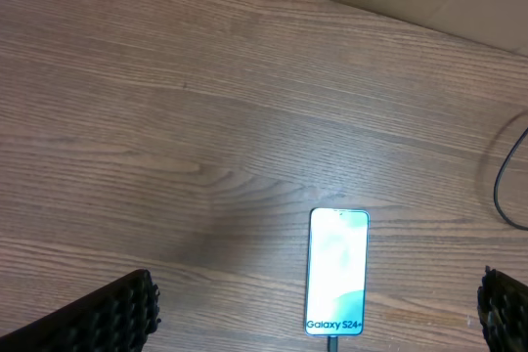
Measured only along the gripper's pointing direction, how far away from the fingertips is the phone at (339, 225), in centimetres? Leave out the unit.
26.4
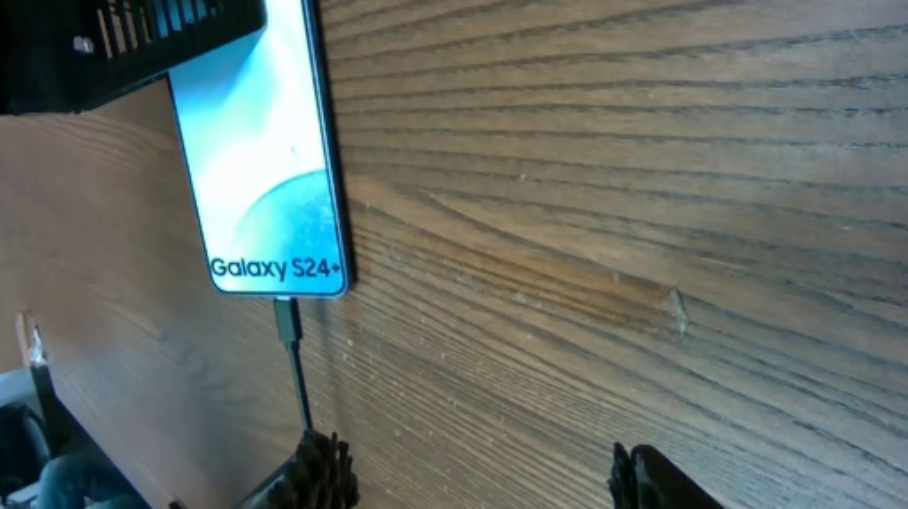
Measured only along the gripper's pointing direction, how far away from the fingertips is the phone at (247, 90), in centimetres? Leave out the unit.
18.6
